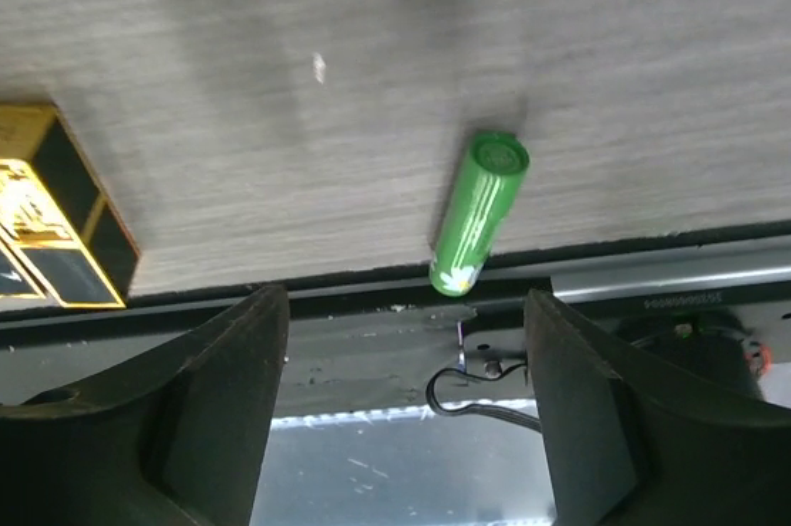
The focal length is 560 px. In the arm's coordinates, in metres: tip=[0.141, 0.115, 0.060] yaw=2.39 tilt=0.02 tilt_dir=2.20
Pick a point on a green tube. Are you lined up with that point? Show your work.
Green tube: pixel (495, 161)
Going straight down, the gripper lands at: (403, 164)
Gap right in the picture ≈ 0.027 m
Gap up in the picture ≈ 0.012 m
Picture right, in the arm's axes = (cos(yaw), sin(yaw)) = (cos(2.39), sin(2.39)) = (-0.731, 0.683)
Picture up, in the arm's axes = (-sin(yaw), cos(yaw)) = (-0.683, -0.731)
Move = gap right · picture right + gap up · picture up = 0.027 · (-0.731, 0.683) + 0.012 · (-0.683, -0.731) = (-0.028, 0.010) m
Target = tip + move = (0.141, 0.115) + (-0.028, 0.010) = (0.113, 0.125) m
Length of the move = √((-0.028)² + 0.010²) = 0.030 m
Lined up (within 0.02 m)? 0.030 ≥ 0.02, so no
